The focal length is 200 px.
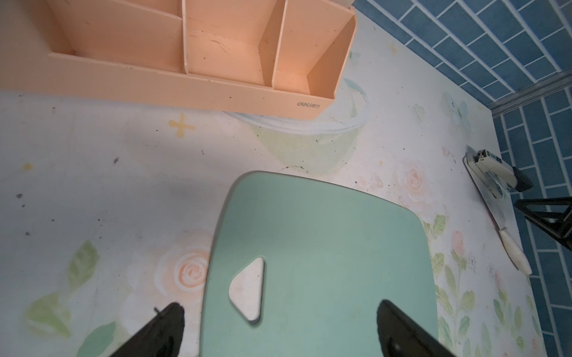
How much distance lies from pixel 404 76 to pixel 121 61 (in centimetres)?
48.3

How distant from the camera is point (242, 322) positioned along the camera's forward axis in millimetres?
186

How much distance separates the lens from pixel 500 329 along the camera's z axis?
0.390 meters

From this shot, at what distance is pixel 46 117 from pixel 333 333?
32.3 centimetres

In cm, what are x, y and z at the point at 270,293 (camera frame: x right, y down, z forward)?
(-1.1, 10.0, 20.2)

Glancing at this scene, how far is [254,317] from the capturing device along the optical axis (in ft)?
0.629

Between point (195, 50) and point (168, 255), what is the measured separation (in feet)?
0.576

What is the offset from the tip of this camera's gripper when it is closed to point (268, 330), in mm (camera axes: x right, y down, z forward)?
(-12, 81, 99)

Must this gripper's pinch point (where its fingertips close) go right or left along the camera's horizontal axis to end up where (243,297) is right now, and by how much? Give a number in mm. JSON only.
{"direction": "left", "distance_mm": 36}

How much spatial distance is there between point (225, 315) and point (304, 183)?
0.152 meters

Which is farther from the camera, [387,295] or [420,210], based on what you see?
[420,210]

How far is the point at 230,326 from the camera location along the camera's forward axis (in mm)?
181

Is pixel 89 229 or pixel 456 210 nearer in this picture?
pixel 89 229

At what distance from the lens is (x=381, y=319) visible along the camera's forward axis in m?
0.087

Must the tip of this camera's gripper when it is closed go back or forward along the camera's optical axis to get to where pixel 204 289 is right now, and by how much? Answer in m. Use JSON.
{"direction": "forward", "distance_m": 0.084}

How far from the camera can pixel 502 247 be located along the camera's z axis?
0.464 meters

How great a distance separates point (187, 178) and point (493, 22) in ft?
2.234

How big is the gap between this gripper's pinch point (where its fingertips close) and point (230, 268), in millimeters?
110

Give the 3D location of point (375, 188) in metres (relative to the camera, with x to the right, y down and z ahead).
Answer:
(0.144, 0.003, 0.306)

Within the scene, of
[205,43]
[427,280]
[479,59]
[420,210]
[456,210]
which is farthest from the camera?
[479,59]

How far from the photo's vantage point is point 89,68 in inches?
5.53

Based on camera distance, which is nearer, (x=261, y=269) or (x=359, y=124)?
(x=261, y=269)

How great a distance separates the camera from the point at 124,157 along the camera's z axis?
172mm

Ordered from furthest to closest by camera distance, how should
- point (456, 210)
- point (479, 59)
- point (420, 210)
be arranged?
1. point (479, 59)
2. point (456, 210)
3. point (420, 210)

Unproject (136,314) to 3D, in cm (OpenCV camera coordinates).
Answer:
(-11.2, 9.3, 15.5)

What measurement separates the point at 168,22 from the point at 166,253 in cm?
17.0

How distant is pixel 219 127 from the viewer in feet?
0.702
